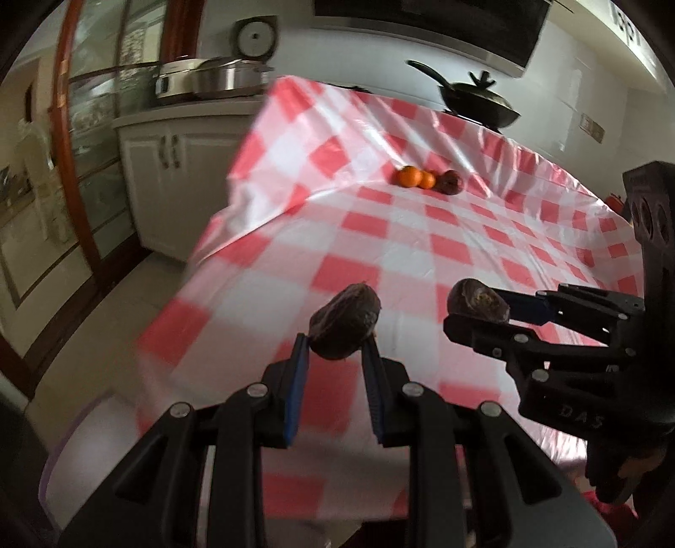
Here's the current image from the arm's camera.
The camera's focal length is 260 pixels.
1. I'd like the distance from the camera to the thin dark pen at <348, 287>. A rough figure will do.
No thin dark pen in view, so I can't say.
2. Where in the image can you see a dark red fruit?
<450, 182>
